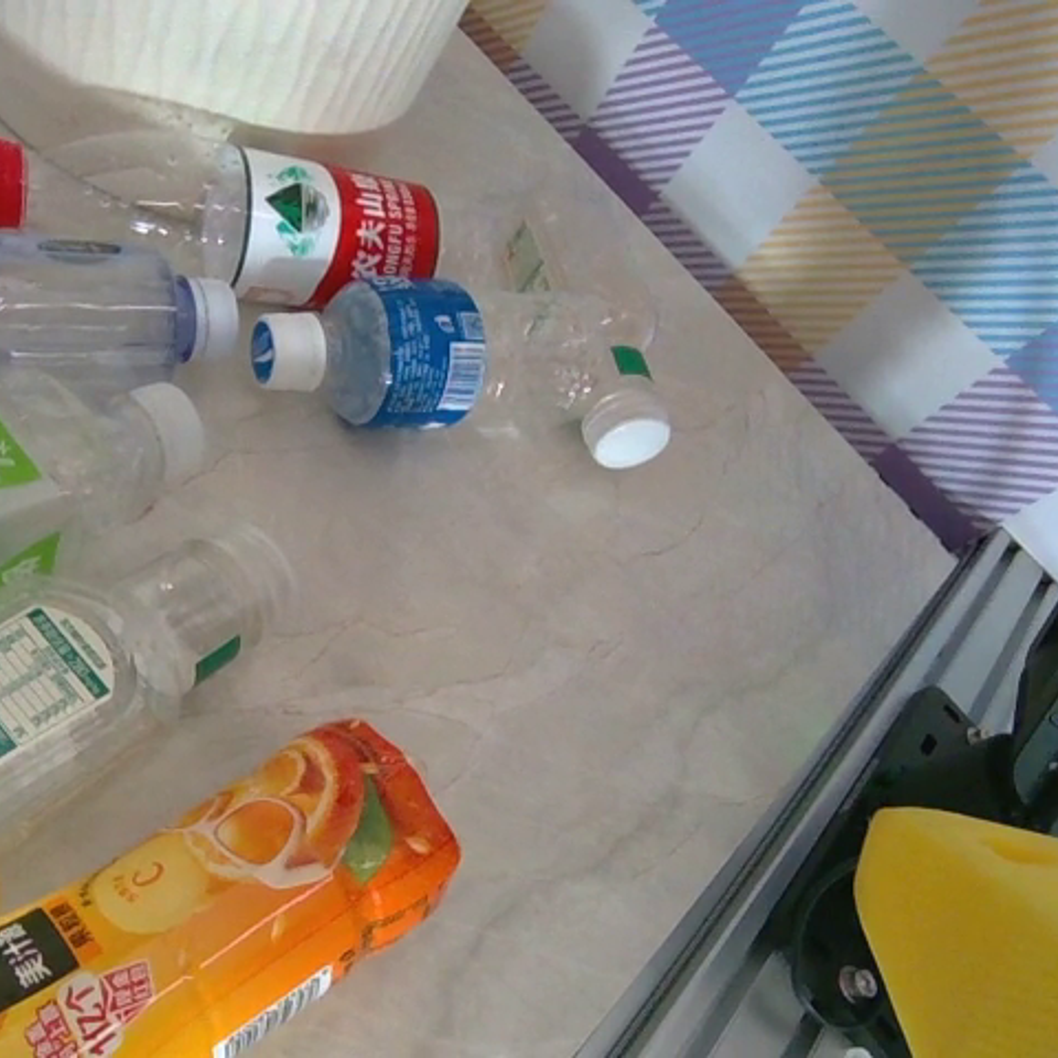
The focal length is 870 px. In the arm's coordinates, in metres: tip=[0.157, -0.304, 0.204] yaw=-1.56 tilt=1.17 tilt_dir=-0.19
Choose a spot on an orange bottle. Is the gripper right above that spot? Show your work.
Orange bottle: pixel (243, 893)
Where the gripper would land: (160, 1034)
Error right in the image ≈ 0.013 m
Error up in the image ≈ 0.030 m
Image right, in the arm's axes = (cos(yaw), sin(yaw)) = (cos(-1.56), sin(-1.56)) = (0.011, -1.000)
Image up, in the arm's axes = (-sin(yaw), cos(yaw)) = (1.000, 0.011)
Move = error right × image right + error up × image up = 0.013 × (0.011, -1.000) + 0.030 × (1.000, 0.011) = (0.030, -0.013) m
Target = tip + move = (0.157, -0.304) + (0.030, -0.013) = (0.187, -0.317) m
Distance to move = √(0.030² + (-0.013)²) = 0.033 m
Lined up (within 0.02 m)? 0.033 ≥ 0.02, so no
